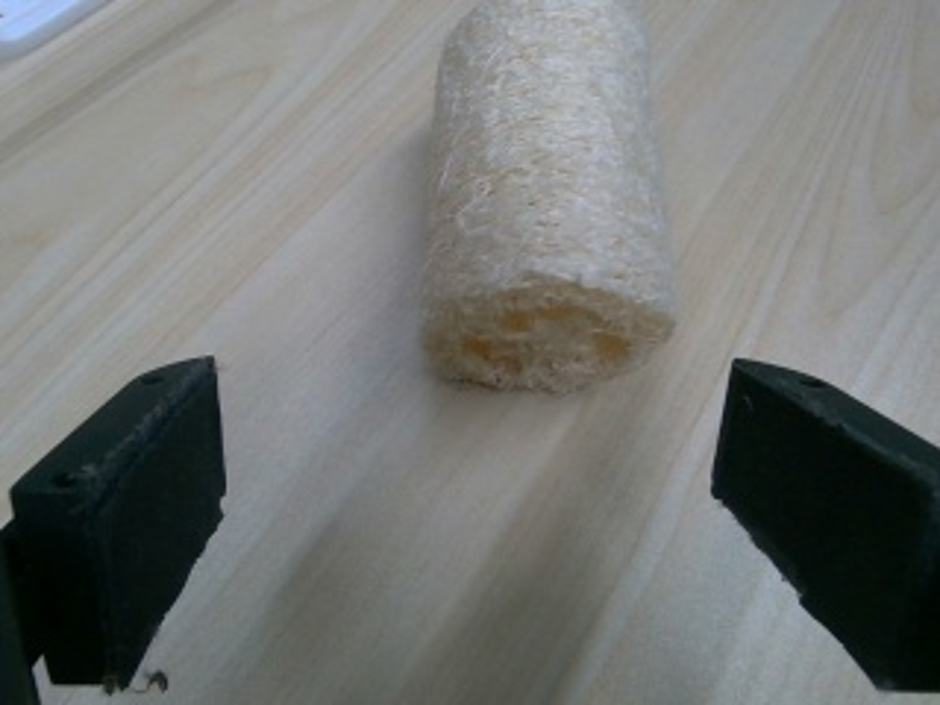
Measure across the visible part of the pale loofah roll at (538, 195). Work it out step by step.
Real size ≈ 4.2 cm
Edge pixels: (433, 195), (659, 195)
Apparent size = 659 - 433 = 226 px
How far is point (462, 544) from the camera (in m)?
0.13
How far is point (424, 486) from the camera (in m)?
0.13
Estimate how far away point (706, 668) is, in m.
0.12
